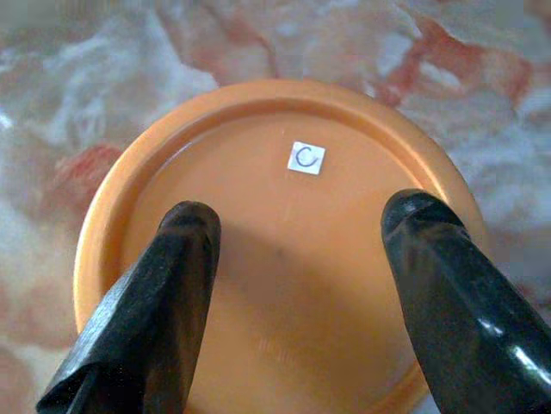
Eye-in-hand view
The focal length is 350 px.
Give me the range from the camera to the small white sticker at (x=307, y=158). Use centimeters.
Maybe 12.4 centimeters.
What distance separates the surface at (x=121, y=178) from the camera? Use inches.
The camera is 4.6 inches from the surface at (x=121, y=178).
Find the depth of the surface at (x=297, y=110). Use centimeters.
I'd estimate 12.8 centimeters.
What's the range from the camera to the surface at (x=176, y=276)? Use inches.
Depth: 2.6 inches.
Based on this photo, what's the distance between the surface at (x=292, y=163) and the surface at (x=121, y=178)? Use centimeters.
I'd say 5.8 centimeters.
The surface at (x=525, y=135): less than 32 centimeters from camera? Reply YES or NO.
YES.
